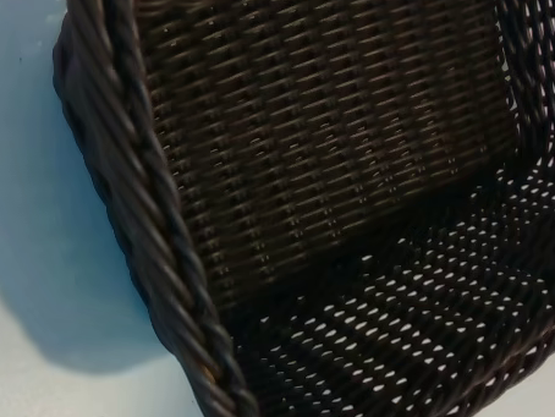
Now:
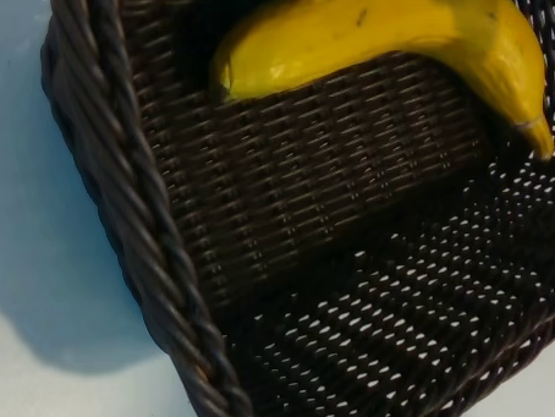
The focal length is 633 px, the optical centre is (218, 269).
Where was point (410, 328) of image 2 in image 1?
[416, 333]
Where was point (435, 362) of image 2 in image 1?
[441, 368]
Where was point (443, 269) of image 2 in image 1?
[450, 275]
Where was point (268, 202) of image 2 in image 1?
[276, 204]
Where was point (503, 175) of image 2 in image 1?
[510, 182]
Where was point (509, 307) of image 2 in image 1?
[515, 314]
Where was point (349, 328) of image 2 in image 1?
[355, 332]
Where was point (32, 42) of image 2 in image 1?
[44, 40]
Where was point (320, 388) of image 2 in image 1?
[326, 391]
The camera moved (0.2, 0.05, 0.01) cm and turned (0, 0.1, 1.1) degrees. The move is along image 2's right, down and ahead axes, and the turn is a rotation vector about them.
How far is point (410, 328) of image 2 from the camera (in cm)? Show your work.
Same point in image 1: (416, 333)
Lens distortion: small
Corrected for the turn = (416, 333) rotated by (0, -0.1, -1.1) degrees = (416, 329)
Shift in x = 416 - 410 = 6 px, too small to triangulate
Depth by eye ≈ 20.0 cm
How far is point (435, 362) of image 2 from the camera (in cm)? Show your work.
Same point in image 1: (441, 368)
Lens distortion: small
Corrected for the turn = (441, 368) rotated by (0, -0.1, -1.1) degrees = (442, 364)
Shift in x = 442 - 435 = 7 px, too small to triangulate
Depth by eye ≈ 18.8 cm
